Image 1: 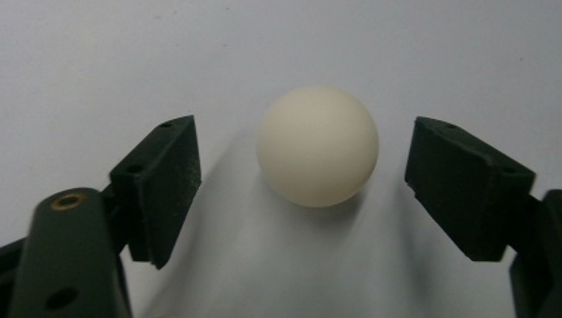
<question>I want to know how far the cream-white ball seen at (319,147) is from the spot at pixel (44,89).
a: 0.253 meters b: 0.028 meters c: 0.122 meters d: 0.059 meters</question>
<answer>c</answer>
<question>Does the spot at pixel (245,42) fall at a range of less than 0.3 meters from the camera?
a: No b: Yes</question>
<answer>b</answer>
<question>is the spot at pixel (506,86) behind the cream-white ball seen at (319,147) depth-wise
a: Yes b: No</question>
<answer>a</answer>
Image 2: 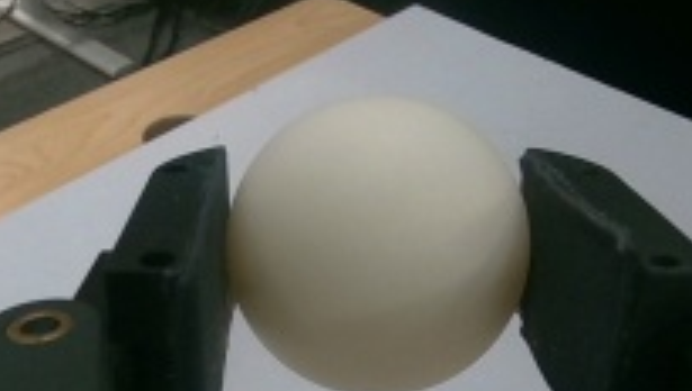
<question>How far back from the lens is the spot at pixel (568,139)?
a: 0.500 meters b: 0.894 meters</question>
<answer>a</answer>
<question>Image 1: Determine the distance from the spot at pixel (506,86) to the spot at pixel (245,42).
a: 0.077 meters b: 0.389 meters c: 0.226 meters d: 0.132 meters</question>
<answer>d</answer>
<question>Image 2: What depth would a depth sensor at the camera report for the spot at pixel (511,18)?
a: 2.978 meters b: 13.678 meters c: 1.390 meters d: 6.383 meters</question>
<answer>c</answer>
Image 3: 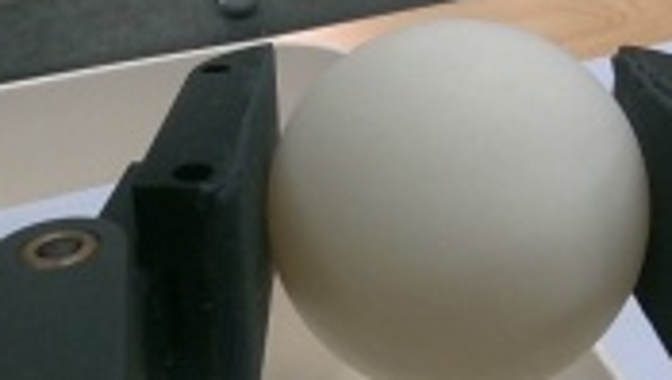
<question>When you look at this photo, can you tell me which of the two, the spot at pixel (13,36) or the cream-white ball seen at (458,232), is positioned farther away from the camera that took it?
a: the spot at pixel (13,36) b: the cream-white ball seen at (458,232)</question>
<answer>a</answer>
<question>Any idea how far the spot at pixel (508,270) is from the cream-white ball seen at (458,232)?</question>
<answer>0.007 meters</answer>
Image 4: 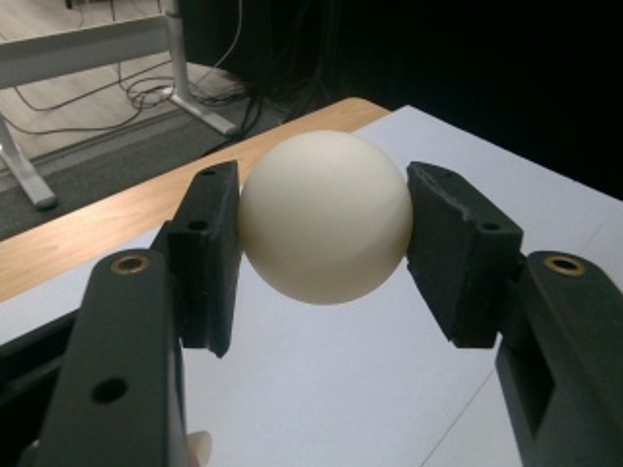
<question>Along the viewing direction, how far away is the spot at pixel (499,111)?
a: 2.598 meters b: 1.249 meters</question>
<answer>b</answer>
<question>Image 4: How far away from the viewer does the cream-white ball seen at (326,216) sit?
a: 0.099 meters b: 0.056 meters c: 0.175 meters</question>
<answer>a</answer>
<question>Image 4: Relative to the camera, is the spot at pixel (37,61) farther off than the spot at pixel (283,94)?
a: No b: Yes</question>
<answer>a</answer>
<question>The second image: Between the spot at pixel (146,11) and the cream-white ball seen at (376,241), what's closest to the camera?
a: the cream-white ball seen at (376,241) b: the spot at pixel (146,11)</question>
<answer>a</answer>
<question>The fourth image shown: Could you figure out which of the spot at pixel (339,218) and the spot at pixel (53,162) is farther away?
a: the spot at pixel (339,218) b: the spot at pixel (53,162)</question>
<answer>b</answer>
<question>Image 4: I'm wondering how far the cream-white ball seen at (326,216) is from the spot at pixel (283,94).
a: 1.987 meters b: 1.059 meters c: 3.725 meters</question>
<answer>a</answer>
